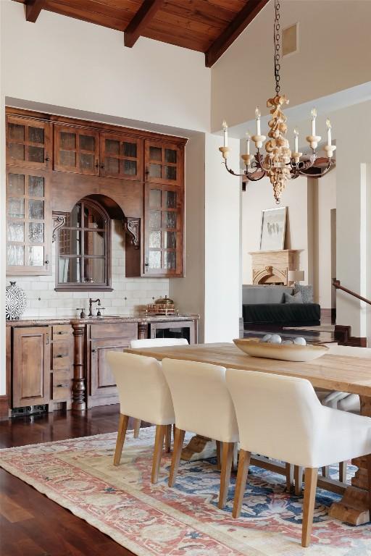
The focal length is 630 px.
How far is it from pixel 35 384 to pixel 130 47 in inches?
133

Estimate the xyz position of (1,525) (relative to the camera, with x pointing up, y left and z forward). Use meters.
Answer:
(-1.19, 0.88, 3.03)

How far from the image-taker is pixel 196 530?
2916 mm

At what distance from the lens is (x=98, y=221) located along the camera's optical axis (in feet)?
22.2

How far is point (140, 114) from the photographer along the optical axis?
6.29 metres

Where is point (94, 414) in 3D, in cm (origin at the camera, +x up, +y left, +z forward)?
(-123, 82, 568)

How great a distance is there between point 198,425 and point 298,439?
73cm

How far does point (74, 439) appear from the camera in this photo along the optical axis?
475 cm

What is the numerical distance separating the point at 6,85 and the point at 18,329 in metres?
2.13

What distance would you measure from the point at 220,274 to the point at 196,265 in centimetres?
29

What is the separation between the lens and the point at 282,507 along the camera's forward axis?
3.22m

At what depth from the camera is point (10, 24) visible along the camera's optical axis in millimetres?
5516

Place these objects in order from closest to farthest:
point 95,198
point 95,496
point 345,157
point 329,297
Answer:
point 95,496 < point 95,198 < point 345,157 < point 329,297

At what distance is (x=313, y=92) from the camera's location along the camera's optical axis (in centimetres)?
556

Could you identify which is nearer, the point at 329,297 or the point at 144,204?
the point at 144,204

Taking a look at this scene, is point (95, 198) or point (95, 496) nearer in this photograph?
point (95, 496)

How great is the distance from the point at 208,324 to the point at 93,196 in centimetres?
181

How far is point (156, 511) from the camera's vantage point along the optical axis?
3.16 metres

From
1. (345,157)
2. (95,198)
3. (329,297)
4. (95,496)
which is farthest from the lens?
(329,297)

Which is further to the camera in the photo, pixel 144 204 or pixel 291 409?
pixel 144 204

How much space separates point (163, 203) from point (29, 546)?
4.54m

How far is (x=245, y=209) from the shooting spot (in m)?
17.2

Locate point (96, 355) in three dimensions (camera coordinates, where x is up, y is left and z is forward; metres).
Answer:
(-0.73, 0.84, 6.01)
